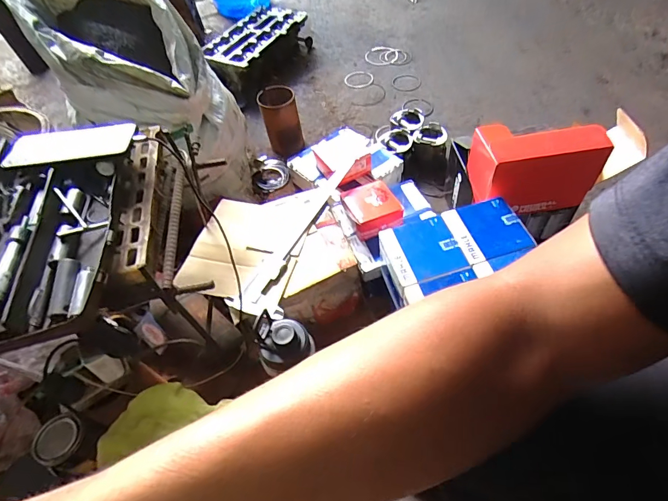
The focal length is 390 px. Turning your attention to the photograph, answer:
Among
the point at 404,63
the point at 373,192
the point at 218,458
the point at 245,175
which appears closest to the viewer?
the point at 218,458

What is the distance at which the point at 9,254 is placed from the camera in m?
0.48

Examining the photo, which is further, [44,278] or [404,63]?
[404,63]

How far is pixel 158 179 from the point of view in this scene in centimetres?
66.6

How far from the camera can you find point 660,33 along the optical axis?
1.32 m

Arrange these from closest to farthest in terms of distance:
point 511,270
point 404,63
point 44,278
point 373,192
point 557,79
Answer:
point 511,270, point 44,278, point 373,192, point 557,79, point 404,63

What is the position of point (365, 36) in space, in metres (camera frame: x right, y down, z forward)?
(0.134, -0.883, 1.595)

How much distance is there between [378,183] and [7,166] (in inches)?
23.67

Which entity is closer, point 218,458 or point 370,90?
point 218,458

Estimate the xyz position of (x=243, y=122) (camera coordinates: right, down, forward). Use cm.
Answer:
(-24.2, -34.9, 108.5)

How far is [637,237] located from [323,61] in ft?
5.00

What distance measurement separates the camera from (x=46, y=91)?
153.3 centimetres

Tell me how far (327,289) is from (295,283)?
0.07 m

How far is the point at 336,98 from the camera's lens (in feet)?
4.31

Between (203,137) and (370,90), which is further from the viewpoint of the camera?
(370,90)

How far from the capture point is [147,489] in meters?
0.15

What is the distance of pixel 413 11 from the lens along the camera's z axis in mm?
1674

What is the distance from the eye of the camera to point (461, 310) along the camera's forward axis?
0.20 m

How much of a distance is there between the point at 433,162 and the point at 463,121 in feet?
0.80

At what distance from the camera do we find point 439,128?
1.02 m

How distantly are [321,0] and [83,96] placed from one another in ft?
4.86

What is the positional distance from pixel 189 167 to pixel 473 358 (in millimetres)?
633

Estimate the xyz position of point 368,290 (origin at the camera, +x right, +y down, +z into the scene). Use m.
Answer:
(0.075, 0.083, 0.810)
